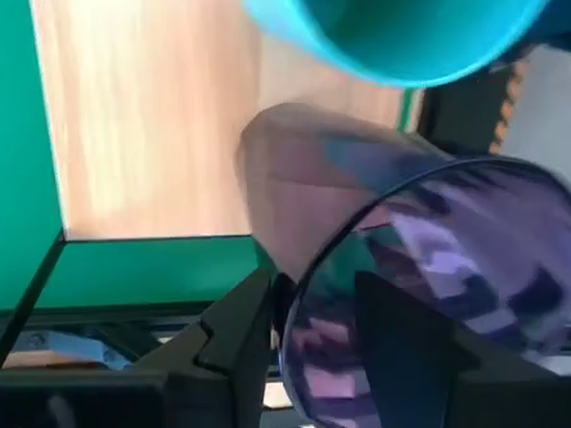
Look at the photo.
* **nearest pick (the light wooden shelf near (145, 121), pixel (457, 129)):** the light wooden shelf near (145, 121)
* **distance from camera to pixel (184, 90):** 219 millimeters
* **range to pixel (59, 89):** 204 millimeters
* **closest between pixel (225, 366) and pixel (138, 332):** pixel (225, 366)
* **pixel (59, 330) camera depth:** 284 millimeters
